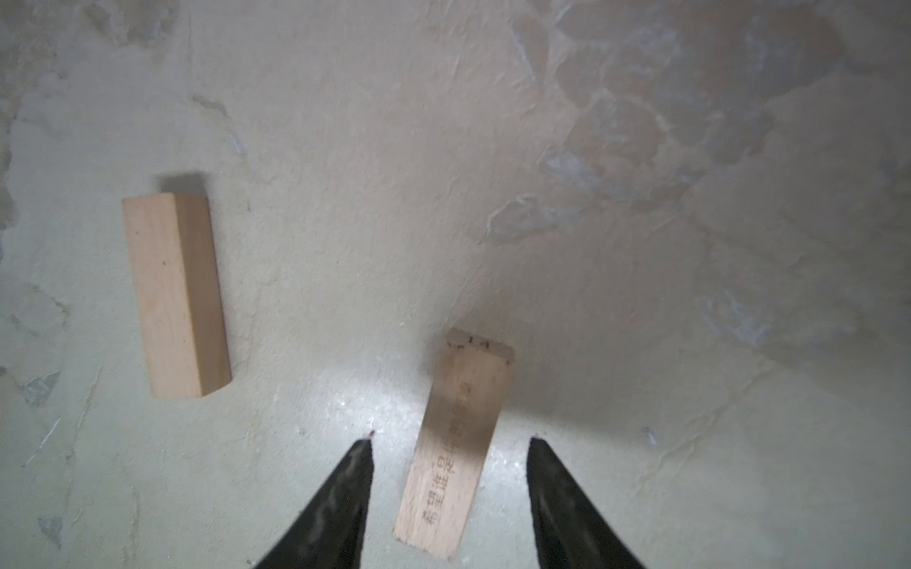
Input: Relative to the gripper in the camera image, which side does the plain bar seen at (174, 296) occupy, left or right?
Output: Left
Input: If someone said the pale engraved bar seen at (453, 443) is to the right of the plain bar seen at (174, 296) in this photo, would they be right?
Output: Yes
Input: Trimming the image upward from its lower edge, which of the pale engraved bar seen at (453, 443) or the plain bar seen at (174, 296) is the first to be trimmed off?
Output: The pale engraved bar
